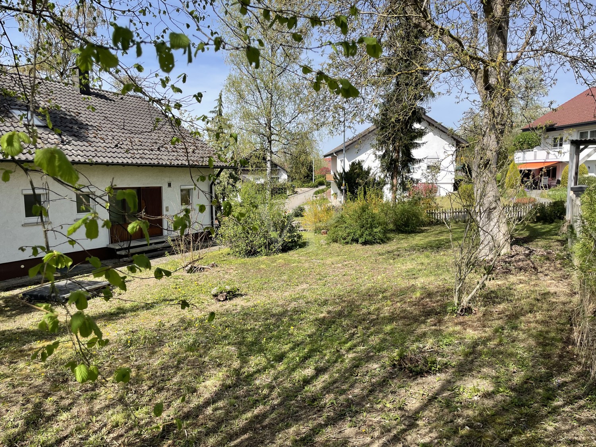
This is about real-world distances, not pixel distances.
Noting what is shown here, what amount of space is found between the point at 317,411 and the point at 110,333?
387cm

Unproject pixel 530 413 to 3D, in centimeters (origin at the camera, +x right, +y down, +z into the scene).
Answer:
(206, 168, 343)

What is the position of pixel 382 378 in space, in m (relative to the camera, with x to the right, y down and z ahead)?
(0.94, 1.72, 4.29)

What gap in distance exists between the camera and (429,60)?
9234 mm

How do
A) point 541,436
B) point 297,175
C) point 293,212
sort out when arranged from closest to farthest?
point 541,436 → point 293,212 → point 297,175

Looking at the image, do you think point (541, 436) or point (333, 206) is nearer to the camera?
point (541, 436)

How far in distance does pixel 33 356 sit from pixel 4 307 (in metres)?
7.94

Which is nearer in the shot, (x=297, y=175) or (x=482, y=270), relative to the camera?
(x=482, y=270)

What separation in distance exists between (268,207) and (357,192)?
16.7 feet

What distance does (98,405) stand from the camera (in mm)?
4031

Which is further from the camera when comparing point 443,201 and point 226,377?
point 443,201

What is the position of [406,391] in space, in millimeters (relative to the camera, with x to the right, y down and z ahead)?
(1118, 1725, 3988)

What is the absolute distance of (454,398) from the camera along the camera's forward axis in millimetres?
3768

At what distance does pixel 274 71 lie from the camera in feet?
68.3

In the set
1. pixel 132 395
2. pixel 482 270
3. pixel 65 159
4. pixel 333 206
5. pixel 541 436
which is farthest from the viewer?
pixel 333 206

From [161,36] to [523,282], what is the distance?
7.47m

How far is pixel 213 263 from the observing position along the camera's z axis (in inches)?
448

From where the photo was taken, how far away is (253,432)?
353 centimetres

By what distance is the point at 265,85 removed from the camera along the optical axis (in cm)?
2162

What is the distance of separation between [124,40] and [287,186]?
21240 mm

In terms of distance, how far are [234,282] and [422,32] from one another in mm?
7995

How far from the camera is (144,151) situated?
14.1 m

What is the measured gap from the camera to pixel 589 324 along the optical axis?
4246 mm
